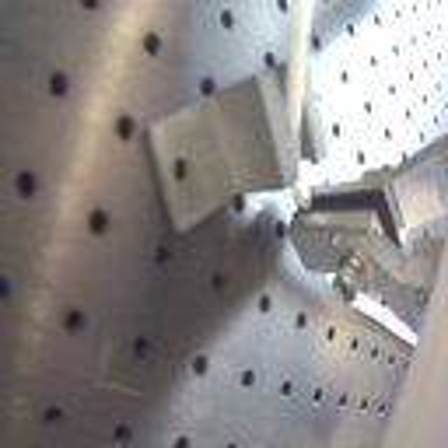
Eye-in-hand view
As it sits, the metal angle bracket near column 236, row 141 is 2.9cm tall.
